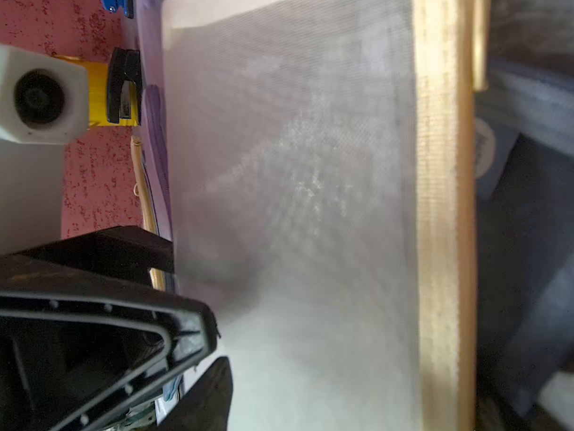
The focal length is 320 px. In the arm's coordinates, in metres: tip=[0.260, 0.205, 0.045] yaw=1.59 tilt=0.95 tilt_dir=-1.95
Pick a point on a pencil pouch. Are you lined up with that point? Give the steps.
Pencil pouch: at (294, 164)
Going straight down, the gripper lands at: (408, 339)
Gap right in the picture ≈ -0.025 m
Gap up in the picture ≈ 0.058 m
Picture right, in the arm's axes = (cos(yaw), sin(yaw)) = (cos(1.59), sin(1.59)) = (-0.019, 1.000)
Picture up, in the arm's axes = (-sin(yaw), cos(yaw)) = (-1.000, -0.019)
Move = gap right * picture right + gap up * picture up = -0.025 * (-0.019, 1.000) + 0.058 * (-1.000, -0.019) = (-0.058, -0.026) m
Goal = tip + move = (0.260, 0.205) + (-0.058, -0.026) = (0.202, 0.179) m
Distance to move = sqrt((-0.058)^2 + (-0.026)^2) = 0.064 m
Lined up (within 0.02 m)? 0.064 >= 0.02, so no
